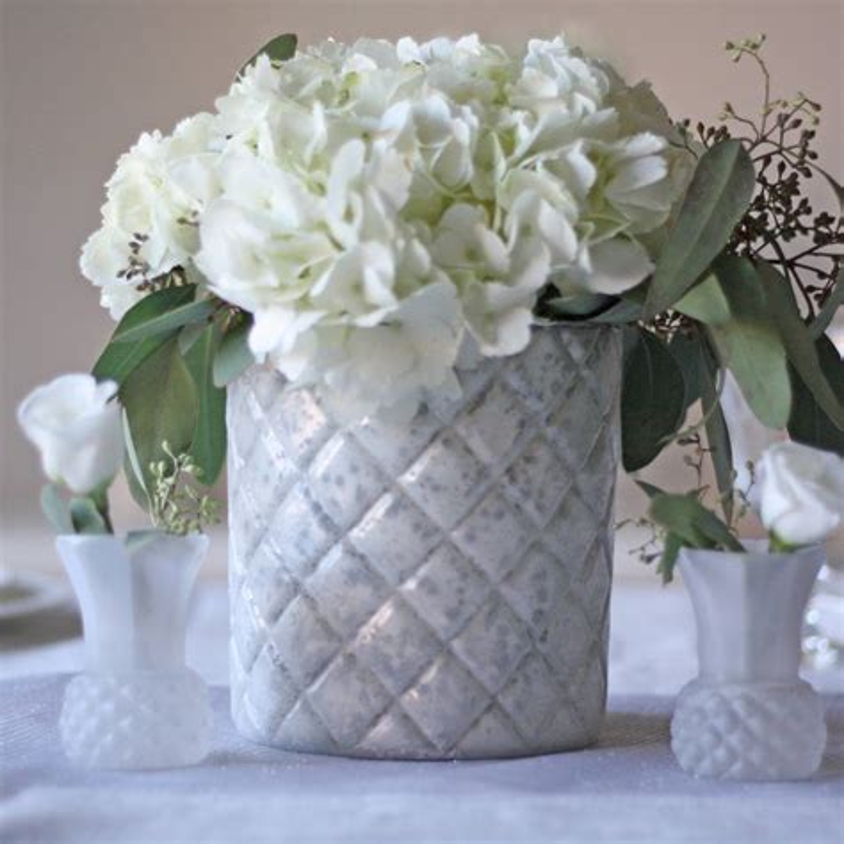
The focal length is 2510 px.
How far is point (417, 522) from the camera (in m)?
0.89
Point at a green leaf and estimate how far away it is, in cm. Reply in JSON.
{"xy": [716, 428], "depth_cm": 94.2}
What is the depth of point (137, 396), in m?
0.96
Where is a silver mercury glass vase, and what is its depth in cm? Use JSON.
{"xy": [428, 561], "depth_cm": 88.7}
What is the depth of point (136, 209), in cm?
93.6
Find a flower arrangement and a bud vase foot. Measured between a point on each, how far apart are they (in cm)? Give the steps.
Flower arrangement: pixel (392, 207), depth ≈ 82.8 cm
Bud vase foot: pixel (136, 720), depth ≈ 86.5 cm
Gap in the image plane ≈ 19.5 cm
Depth gap = 86.5 − 82.8 = 3.7 cm
Straight-line distance = √(gap in the image plane² + depth gap²) = √(19.5² + 3.7²) = 19.8 cm
